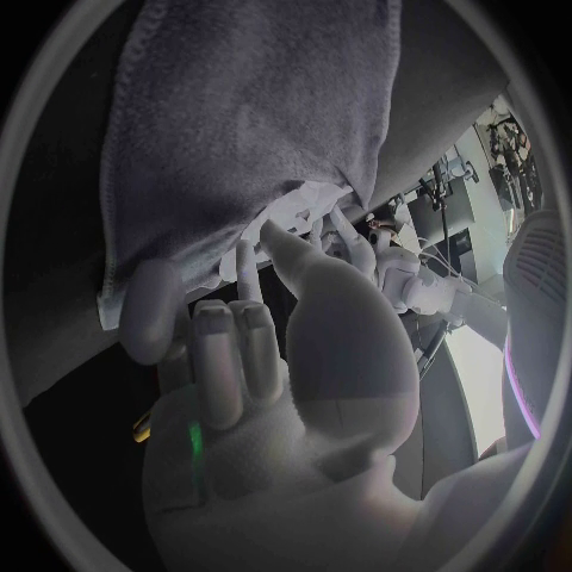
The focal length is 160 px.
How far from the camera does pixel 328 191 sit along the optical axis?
16.0 centimetres

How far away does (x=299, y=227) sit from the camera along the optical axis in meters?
0.24

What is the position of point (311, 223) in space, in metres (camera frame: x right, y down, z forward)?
(0.048, -0.080, 0.250)

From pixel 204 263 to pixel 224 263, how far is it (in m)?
0.03

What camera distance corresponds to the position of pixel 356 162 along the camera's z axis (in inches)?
4.09

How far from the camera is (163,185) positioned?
51 millimetres

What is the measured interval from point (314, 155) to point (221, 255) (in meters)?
0.14

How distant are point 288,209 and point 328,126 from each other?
0.09 m

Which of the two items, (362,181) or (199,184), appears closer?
(199,184)

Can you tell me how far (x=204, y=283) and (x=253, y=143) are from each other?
20.0 cm

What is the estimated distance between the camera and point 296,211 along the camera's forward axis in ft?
0.57

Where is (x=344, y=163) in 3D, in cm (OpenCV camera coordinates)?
(4.5, -6.9, 9.7)

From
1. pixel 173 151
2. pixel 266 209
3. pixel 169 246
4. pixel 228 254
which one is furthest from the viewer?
pixel 228 254

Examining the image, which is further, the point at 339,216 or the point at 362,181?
the point at 339,216

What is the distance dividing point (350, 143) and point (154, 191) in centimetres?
11.4

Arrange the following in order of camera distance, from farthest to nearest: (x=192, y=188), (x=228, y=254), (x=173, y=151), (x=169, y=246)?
(x=228, y=254)
(x=169, y=246)
(x=192, y=188)
(x=173, y=151)

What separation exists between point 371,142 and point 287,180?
0.07 metres

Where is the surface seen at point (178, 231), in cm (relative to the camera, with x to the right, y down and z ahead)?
(-6.3, -2.6, 8.3)

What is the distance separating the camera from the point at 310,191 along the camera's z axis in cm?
14.1

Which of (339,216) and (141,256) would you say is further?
(339,216)

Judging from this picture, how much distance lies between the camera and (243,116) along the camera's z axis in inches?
1.75

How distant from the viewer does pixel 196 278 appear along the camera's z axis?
0.19 m

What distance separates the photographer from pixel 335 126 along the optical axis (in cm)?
7.0
